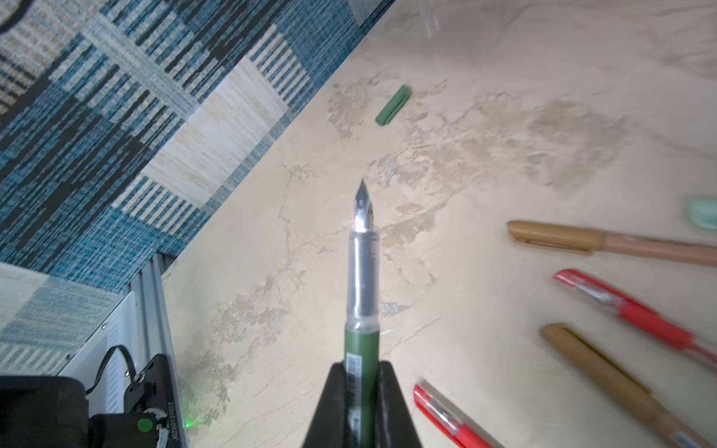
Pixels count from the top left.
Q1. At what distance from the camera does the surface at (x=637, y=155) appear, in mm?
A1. 201 millimeters.

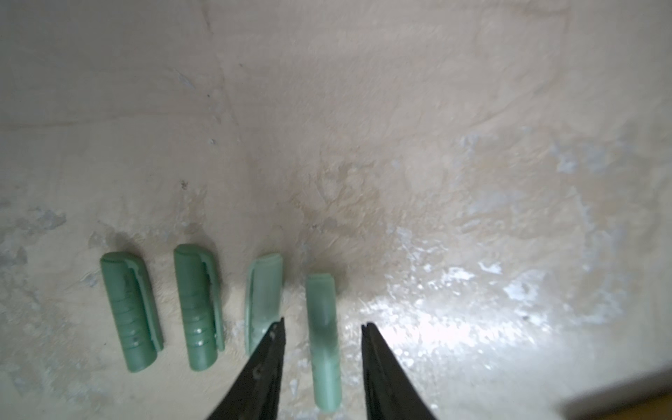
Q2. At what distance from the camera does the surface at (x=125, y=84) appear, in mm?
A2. 109 millimeters.

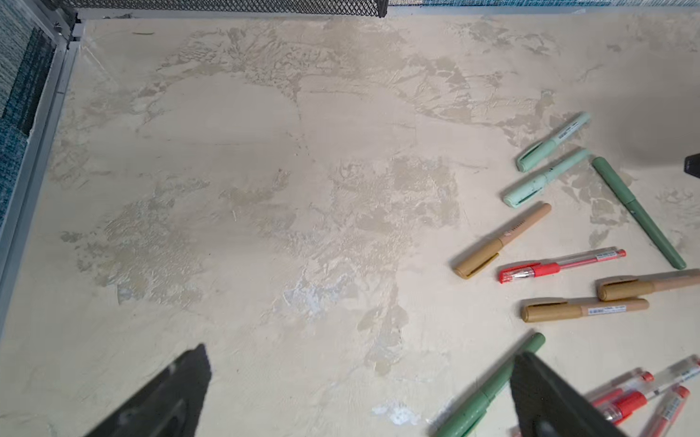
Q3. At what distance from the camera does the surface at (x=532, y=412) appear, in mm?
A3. 88 millimeters.

